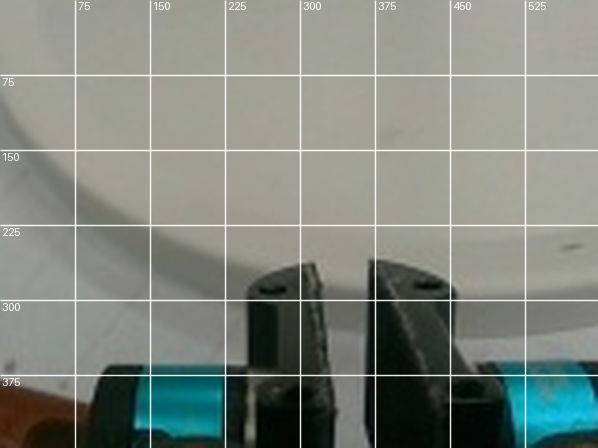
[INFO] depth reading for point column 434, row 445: 0.07 meters
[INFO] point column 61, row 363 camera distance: 0.14 meters
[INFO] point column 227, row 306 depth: 0.14 meters
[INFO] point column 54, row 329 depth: 0.14 meters
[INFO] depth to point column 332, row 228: 0.14 meters
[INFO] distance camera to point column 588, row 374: 0.08 meters
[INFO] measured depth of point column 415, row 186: 0.15 meters
